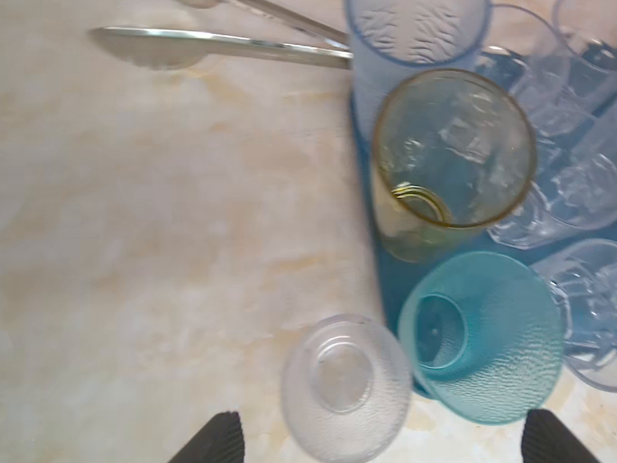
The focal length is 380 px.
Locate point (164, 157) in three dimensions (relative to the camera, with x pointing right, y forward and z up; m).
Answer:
(-0.114, 0.339, 0.058)

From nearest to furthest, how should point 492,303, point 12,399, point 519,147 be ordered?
point 519,147 < point 492,303 < point 12,399

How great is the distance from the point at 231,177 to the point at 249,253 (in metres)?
0.063

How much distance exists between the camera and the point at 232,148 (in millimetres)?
340

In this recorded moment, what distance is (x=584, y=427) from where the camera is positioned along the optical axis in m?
0.267

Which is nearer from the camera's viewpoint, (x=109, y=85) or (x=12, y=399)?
(x=12, y=399)

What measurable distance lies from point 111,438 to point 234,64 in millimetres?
289

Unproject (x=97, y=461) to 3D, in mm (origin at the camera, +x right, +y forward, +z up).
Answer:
(-132, 283, -139)

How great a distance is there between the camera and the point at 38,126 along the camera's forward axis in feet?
1.152

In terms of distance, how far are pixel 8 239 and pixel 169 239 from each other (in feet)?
0.363

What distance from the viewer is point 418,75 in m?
0.186

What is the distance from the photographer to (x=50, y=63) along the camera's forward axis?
0.368 metres

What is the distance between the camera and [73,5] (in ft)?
1.259

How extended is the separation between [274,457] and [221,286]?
0.390ft

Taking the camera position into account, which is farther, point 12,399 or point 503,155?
point 12,399

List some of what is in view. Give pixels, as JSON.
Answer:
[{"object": "frosted clear glass", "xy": [345, 390]}]

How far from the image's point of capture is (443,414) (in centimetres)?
27.6

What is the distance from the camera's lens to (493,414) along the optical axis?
7.00 inches
